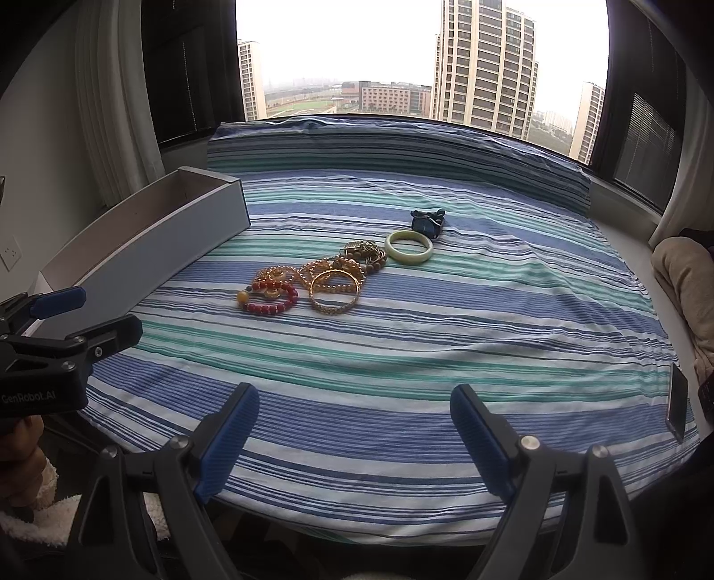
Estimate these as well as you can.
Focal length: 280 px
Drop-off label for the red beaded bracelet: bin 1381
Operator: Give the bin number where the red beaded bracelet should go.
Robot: The red beaded bracelet should go in bin 1381.
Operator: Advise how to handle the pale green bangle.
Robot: Grip its rim gently and lift it slowly, since it could crack or chip if squeezed hard or dropped.
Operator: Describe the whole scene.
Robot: A surface by a window is covered with a striped cloth in blue, white and green, with a small group of bracelets and bangles lying on it. A long, open white box sits on the left, and a phone-like dark object lies near the right edge. Tall buildings are visible outside, and gripper jaws reach in from the bottom and left.
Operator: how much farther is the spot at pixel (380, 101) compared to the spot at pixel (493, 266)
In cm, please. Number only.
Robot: 28.6
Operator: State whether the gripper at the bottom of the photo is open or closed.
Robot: The gripper is open, with its two jaws spread apart.
